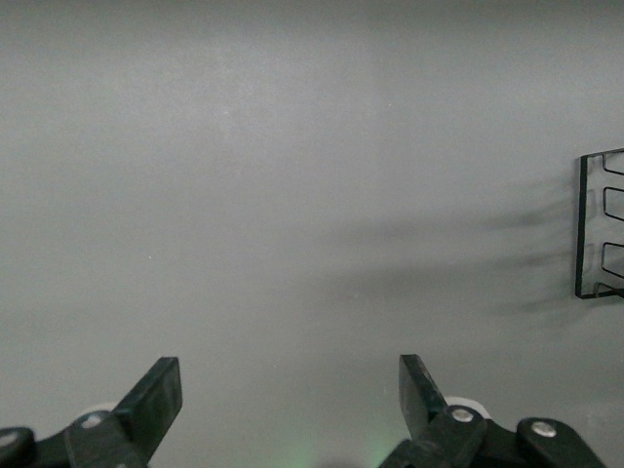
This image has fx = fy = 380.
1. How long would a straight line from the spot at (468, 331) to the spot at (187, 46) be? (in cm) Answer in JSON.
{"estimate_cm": 60.8}
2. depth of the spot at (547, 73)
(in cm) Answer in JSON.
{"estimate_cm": 52.5}
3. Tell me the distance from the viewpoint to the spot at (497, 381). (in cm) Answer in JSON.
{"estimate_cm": 64.4}
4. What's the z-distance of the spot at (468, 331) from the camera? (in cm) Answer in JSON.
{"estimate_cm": 62.2}
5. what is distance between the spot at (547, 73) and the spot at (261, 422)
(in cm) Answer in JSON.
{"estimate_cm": 71.0}
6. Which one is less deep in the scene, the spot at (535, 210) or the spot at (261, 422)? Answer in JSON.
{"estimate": "spot at (535, 210)"}
